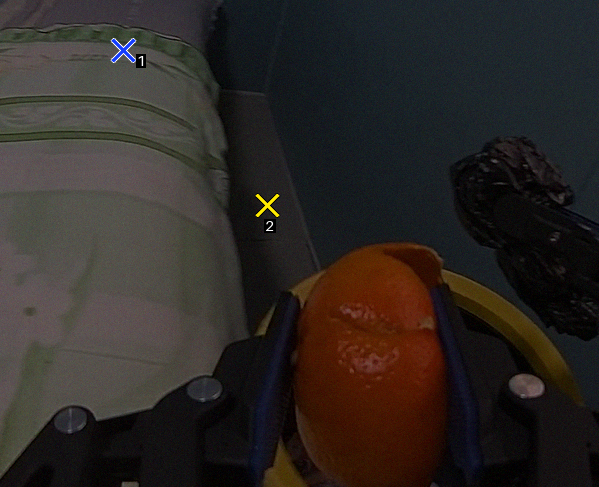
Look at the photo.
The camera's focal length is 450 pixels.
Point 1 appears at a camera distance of 66 cm.
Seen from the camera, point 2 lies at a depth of 131 cm.
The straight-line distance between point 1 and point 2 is 71 cm.
